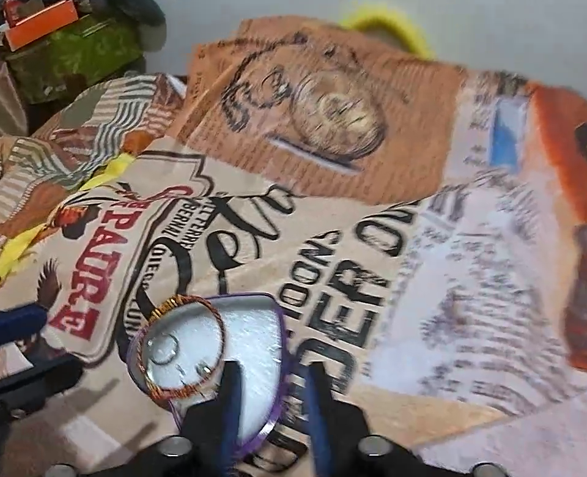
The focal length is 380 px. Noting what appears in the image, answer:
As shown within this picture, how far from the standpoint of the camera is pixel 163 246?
287 mm

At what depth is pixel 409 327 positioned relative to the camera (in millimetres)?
238

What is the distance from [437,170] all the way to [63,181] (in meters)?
0.719

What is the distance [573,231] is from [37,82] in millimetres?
1770

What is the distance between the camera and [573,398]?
0.191 metres

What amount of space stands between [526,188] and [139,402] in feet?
1.364

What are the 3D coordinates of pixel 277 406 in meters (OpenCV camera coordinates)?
(-0.008, 0.090, 0.190)

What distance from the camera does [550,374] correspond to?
0.198m

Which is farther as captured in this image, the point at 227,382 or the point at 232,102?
the point at 232,102

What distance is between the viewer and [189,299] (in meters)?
0.228

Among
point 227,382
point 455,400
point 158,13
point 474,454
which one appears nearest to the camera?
point 227,382

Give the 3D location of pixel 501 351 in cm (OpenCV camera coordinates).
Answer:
(13.2, 6.7, 20.4)

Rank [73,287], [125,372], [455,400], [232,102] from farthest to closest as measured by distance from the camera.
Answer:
[232,102], [73,287], [125,372], [455,400]

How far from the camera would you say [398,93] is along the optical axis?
1.745 ft

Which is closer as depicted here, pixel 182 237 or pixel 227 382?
pixel 227 382

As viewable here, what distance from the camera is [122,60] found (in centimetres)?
140.2

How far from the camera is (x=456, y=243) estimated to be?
0.295 m

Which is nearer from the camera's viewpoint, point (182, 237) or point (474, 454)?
point (474, 454)

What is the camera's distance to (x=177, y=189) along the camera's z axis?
431mm

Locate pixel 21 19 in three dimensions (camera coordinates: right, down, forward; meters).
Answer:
(-0.997, -0.881, 0.978)

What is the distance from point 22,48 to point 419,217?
1572 mm

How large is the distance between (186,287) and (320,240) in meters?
0.105

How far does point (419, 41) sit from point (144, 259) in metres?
1.196
